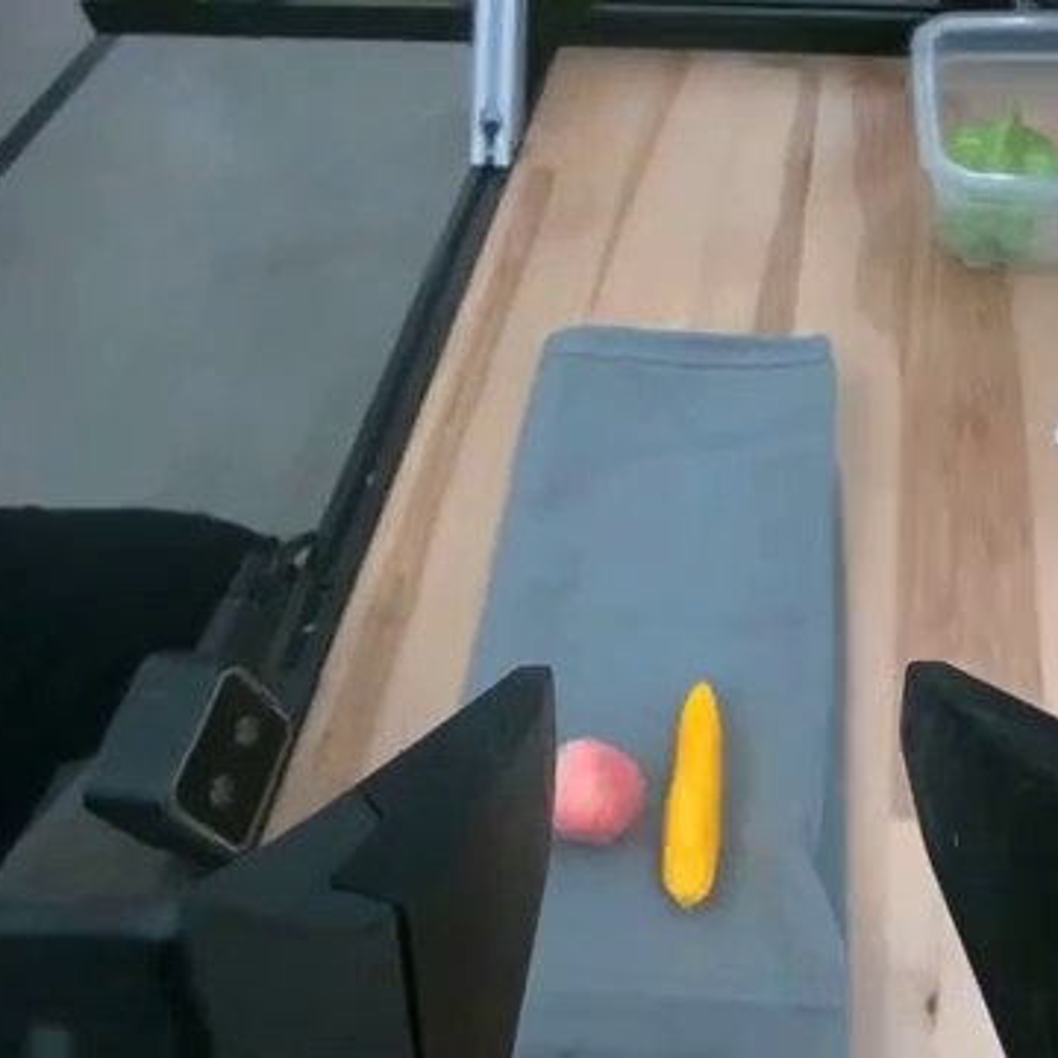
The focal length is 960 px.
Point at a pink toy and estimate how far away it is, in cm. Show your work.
Position in the image: (595, 777)
Edge pixels: (596, 842), (603, 743)
Size in pixels = sqrt((603 - 596)**2 + (842 - 743)**2) = 99 px
Actual size ~ 2.7 cm
Distance = focal length * actual size / size in pixels = 960 * 2.7 / 99 = 26.2 cm
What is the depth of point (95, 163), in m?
1.911
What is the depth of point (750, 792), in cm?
27.7
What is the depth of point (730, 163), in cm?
45.4
